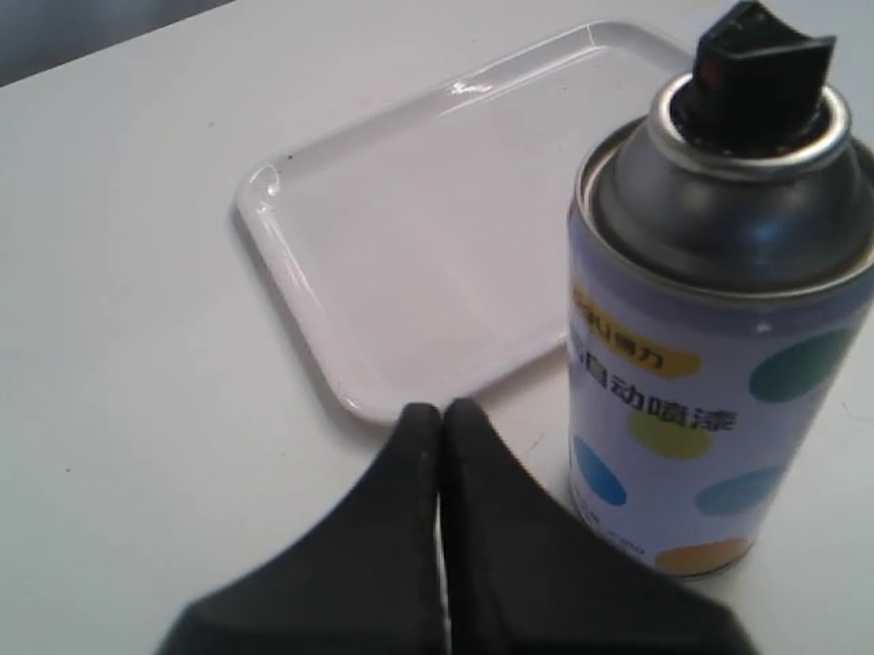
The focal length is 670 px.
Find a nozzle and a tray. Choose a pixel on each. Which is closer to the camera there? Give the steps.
Nozzle: at (751, 103), depth: about 10.6 cm
Tray: at (407, 231), depth: about 33.2 cm
Depths: 10.6 < 33.2
Closer to the camera: nozzle
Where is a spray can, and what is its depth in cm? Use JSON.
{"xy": [720, 224], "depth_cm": 11.4}
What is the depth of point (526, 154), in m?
0.36
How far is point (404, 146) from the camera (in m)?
0.38
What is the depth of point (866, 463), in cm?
22.6
